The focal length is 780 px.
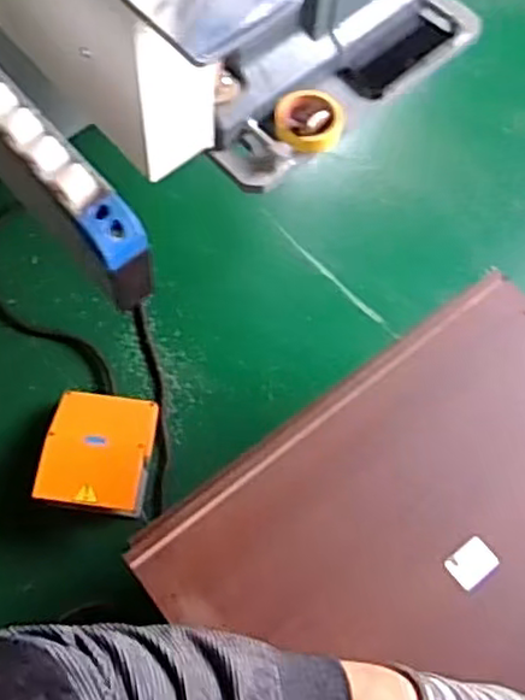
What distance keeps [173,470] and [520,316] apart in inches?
27.67

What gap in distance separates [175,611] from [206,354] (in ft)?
2.215

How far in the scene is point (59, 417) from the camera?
1425 millimetres

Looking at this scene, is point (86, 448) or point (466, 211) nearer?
point (86, 448)

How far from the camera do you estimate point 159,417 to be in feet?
5.154

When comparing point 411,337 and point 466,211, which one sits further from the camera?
point 466,211

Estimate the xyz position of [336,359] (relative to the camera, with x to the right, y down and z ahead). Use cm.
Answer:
(15.6, 1.8, 169.5)

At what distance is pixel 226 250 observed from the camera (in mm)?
1719

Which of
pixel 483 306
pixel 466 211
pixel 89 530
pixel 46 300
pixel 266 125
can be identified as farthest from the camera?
pixel 466 211

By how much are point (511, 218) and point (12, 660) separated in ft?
5.696

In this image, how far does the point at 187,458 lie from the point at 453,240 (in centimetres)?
79.4

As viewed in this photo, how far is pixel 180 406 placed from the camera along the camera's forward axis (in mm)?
1591

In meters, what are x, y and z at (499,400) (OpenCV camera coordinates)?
(0.378, 0.079, 1.302)

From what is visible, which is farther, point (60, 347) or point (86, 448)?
point (60, 347)

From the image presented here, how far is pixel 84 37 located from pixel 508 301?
772mm

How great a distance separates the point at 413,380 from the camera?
1.235m

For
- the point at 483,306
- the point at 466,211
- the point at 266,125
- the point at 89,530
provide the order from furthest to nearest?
1. the point at 466,211
2. the point at 89,530
3. the point at 483,306
4. the point at 266,125

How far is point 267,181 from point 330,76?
8.60 inches

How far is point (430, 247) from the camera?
5.934 feet

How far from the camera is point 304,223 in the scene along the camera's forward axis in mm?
1766

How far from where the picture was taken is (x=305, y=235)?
1767 mm

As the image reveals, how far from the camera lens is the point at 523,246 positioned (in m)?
1.834

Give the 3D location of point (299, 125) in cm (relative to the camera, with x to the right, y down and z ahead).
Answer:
(5.2, -32.0, 111.0)
